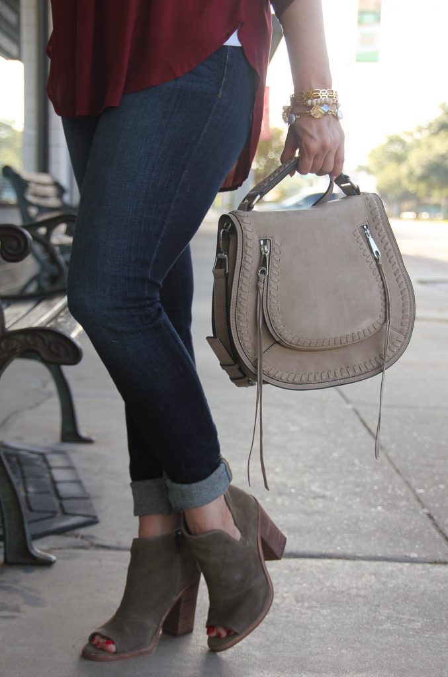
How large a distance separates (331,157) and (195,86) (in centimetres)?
31

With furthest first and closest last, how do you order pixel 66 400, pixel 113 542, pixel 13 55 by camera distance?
pixel 13 55, pixel 66 400, pixel 113 542

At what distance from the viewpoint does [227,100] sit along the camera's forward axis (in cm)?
142

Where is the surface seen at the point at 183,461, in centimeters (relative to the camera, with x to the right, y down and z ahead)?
(-7, 23, 147)

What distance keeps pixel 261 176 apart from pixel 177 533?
30943 millimetres

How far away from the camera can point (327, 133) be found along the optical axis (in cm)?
150

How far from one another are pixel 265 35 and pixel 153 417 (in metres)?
0.75

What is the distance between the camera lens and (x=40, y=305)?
3447 millimetres

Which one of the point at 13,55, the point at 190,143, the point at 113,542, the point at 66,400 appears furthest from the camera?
the point at 13,55

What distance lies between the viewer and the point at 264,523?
170 centimetres

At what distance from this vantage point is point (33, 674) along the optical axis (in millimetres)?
1486

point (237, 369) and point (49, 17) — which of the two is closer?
point (237, 369)

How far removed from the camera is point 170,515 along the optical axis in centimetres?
162

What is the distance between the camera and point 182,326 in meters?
1.67

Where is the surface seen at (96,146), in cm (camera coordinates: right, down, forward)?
(-22, -34, 140)

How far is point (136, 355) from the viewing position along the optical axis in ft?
4.59

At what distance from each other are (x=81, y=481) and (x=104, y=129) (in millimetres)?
1462

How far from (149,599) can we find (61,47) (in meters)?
1.10

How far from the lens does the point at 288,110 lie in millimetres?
1566

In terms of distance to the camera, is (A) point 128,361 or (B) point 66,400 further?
(B) point 66,400

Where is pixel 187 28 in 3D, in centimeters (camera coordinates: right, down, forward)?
(-6, -54, 139)

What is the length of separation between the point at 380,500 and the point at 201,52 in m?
1.61

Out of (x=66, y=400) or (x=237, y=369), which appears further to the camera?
(x=66, y=400)
